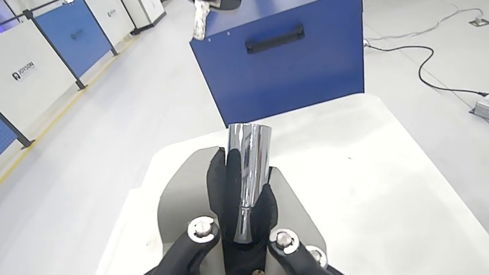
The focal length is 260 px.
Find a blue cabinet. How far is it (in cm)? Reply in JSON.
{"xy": [289, 50], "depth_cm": 63.9}
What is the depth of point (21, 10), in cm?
434.3
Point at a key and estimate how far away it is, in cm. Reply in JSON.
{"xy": [200, 22], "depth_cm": 18.1}
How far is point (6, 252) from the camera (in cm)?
163.9
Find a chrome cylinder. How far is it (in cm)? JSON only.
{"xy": [245, 177], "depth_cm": 10.6}
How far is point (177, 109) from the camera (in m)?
2.33
